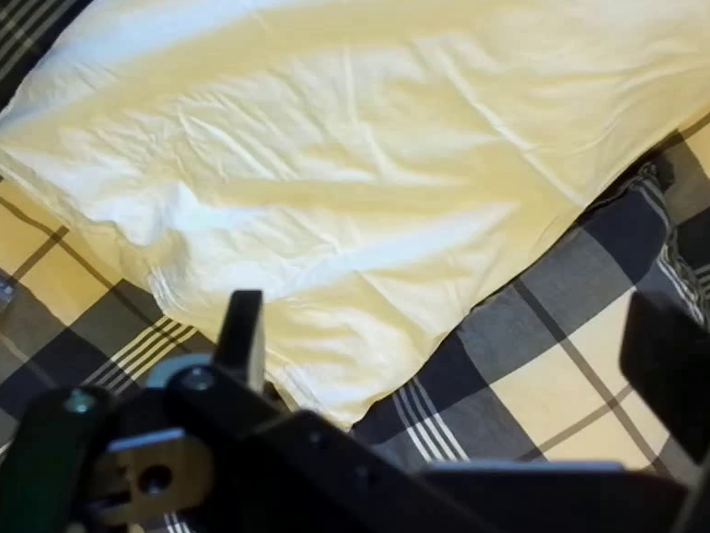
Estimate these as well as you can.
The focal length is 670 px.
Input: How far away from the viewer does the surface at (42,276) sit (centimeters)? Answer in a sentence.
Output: The camera sees the surface at (42,276) at a depth of 71.9 cm.
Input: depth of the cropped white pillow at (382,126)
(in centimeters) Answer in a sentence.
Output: The camera is separated from the cropped white pillow at (382,126) by 52.3 cm.
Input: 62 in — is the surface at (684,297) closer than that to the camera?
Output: yes
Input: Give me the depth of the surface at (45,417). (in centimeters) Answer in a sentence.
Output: From the lens, the surface at (45,417) is about 10.2 cm away.
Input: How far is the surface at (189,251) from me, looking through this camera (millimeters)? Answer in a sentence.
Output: From the viewpoint of this photo, the surface at (189,251) is 601 mm away.
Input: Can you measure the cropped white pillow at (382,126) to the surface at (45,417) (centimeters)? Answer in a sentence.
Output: The Euclidean distance from the cropped white pillow at (382,126) to the surface at (45,417) measures 44.7 cm.
